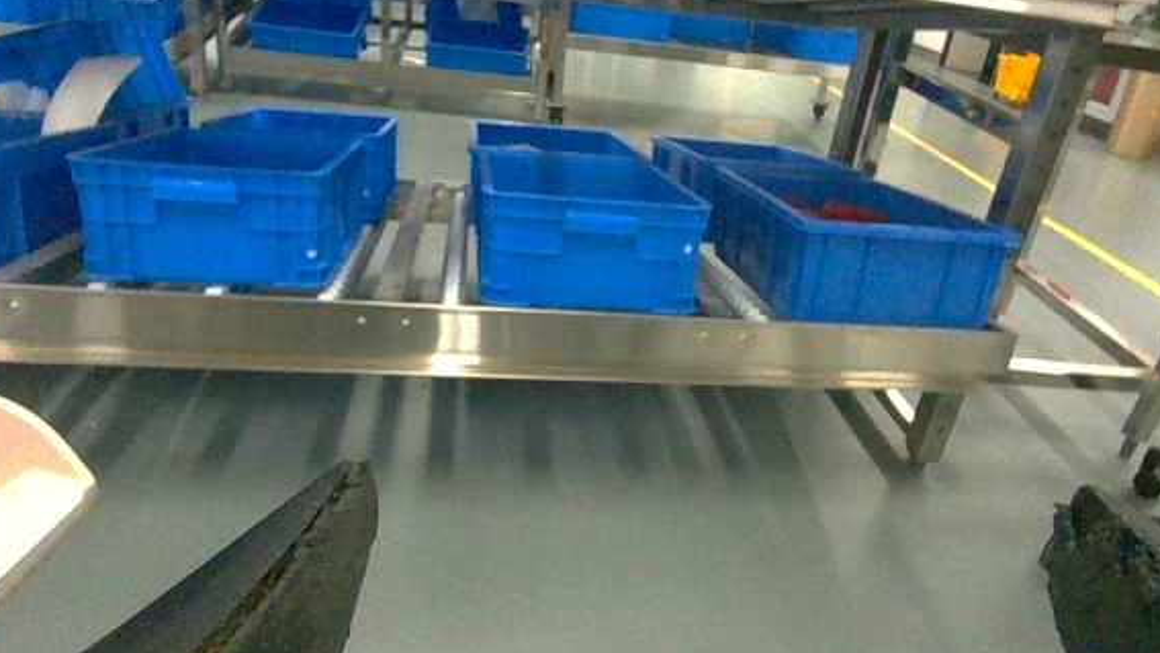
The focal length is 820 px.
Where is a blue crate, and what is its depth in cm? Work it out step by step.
Position in the image: (580, 232)
Edges: (480, 225), (700, 236)
Size in the image = √((700 − 480)² + (236 − 225)²) = 220 px
True size ≈ 30.9 cm
Depth = focal length × true size / size in the image = 820 × 30.9 / 220 = 115.2 cm
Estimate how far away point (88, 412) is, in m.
1.41
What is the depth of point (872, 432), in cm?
177.3
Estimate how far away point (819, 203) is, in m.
1.61
